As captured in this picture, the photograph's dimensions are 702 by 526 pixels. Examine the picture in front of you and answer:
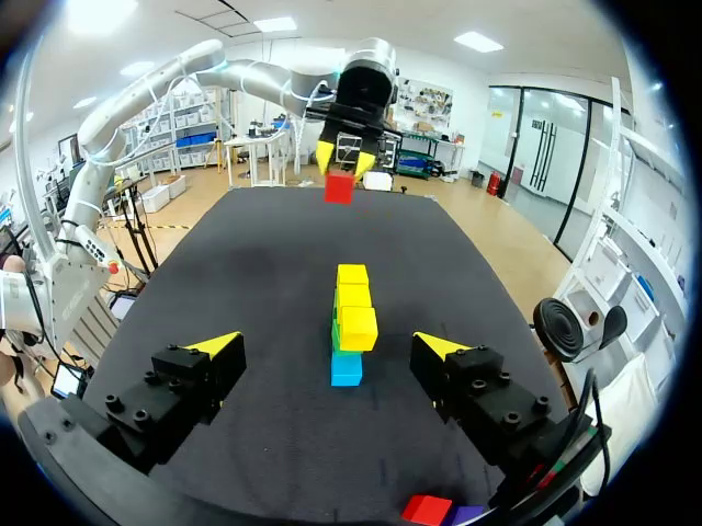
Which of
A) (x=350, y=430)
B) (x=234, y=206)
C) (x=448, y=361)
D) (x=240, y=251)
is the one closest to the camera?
(x=448, y=361)

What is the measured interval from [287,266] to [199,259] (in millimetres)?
178

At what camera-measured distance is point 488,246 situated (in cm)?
203.9

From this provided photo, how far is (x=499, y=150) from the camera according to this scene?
3.460 m

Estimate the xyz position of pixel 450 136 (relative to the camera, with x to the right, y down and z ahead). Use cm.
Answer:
(234.1, -242.3, 387.1)

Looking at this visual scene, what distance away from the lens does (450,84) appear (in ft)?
10.679

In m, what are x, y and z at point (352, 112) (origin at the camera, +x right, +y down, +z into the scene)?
(0.023, -0.191, 0.269)

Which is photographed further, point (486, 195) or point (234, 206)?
point (486, 195)

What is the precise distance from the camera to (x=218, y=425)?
0.547 feet

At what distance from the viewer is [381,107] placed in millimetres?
262

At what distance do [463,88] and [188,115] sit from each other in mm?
5448

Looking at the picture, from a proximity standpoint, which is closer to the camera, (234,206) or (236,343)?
(236,343)

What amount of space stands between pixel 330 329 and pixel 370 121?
0.281 m

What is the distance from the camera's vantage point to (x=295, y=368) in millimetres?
240

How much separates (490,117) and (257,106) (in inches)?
187.53

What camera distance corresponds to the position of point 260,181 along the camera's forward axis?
2911 mm

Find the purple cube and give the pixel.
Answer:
(471,513)

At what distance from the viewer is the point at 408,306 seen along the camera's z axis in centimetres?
33.1
